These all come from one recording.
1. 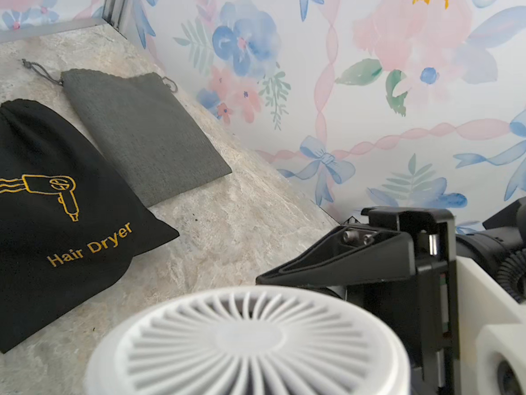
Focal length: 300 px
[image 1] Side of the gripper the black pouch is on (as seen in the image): left
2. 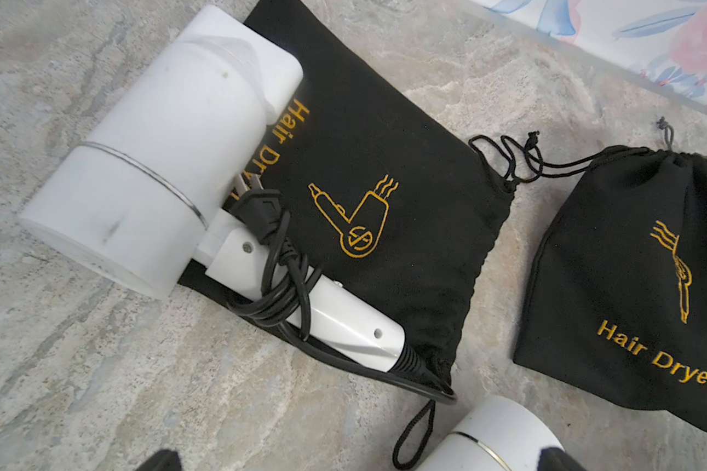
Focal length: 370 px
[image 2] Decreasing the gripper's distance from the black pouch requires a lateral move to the right.
